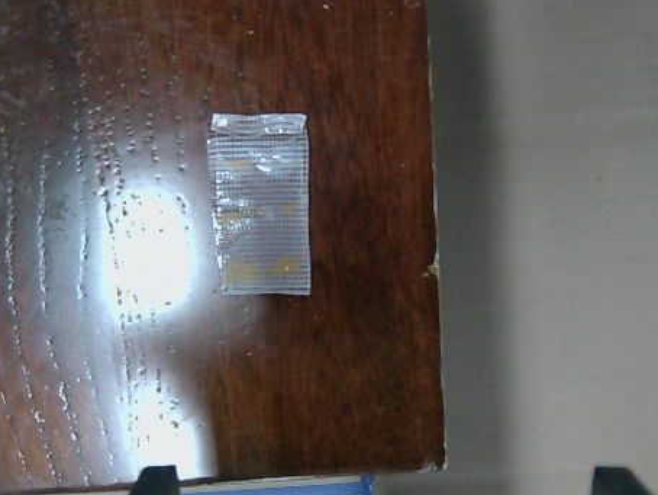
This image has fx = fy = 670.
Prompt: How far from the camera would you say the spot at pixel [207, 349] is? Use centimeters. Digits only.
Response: 23.4

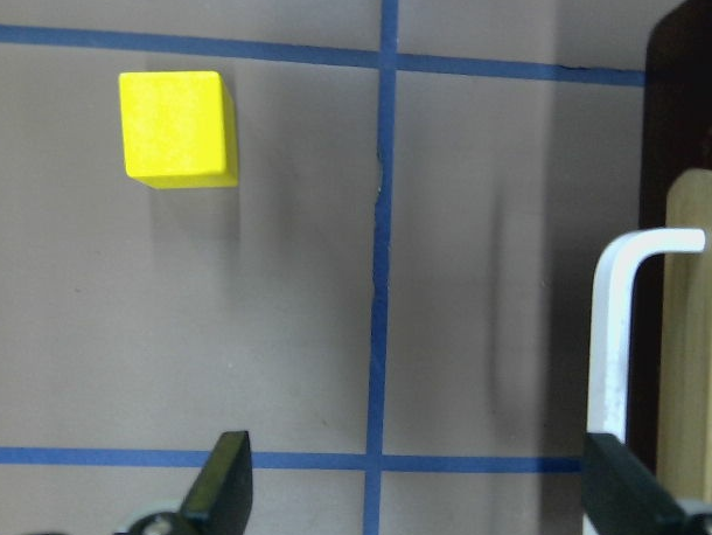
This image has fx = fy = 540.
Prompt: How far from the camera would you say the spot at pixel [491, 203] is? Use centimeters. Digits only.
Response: 32.8

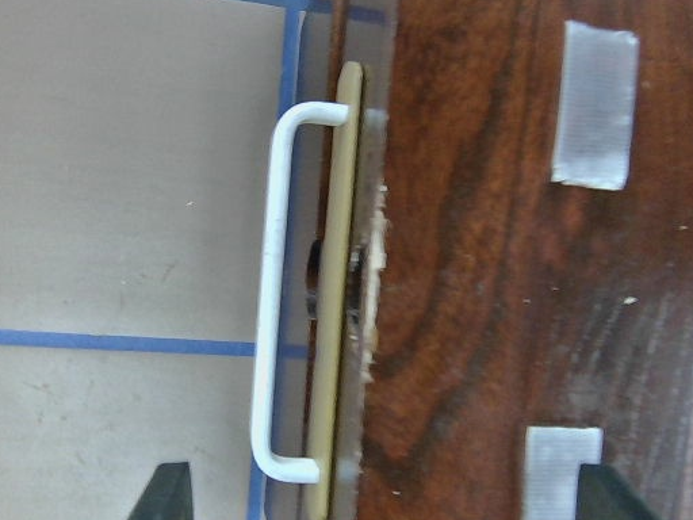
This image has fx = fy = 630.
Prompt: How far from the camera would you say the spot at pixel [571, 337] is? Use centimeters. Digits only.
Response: 24.8

